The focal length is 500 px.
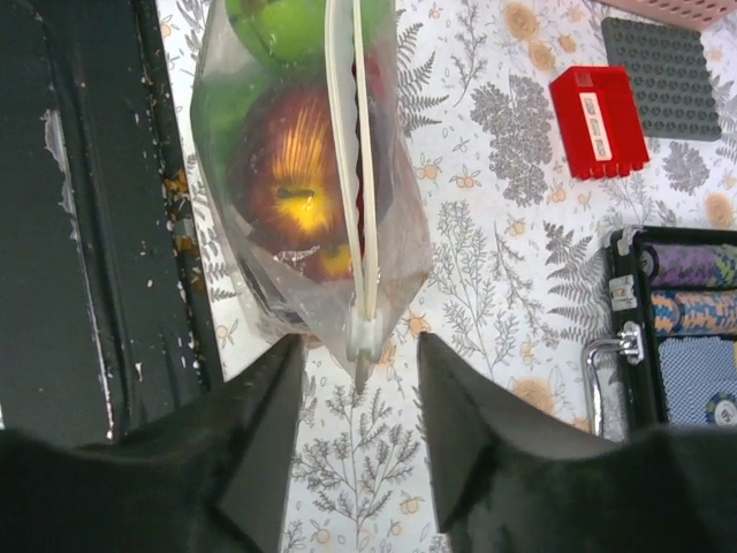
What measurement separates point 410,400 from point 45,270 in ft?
0.889

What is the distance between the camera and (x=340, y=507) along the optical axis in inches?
13.87

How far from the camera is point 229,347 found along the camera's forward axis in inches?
13.79

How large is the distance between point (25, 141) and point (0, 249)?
0.076 meters

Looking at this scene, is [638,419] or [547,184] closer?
[638,419]

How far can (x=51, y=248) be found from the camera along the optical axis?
324mm

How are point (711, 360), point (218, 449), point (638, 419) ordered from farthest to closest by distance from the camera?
1. point (711, 360)
2. point (638, 419)
3. point (218, 449)

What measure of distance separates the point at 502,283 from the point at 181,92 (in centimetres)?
29.9

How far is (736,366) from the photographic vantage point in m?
0.463

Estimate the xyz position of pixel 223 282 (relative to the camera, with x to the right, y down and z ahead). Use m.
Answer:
(-0.104, 0.005, 0.357)

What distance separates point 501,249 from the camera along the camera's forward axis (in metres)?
0.434

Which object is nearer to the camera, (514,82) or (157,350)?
(157,350)

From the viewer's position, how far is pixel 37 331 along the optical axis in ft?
1.025

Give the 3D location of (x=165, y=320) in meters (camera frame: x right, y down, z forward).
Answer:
(-0.140, 0.031, 0.340)

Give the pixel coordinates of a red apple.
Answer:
[293, 174]

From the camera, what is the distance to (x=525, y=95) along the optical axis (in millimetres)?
475

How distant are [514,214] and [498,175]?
3.8 cm

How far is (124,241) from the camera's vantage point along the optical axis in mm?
341
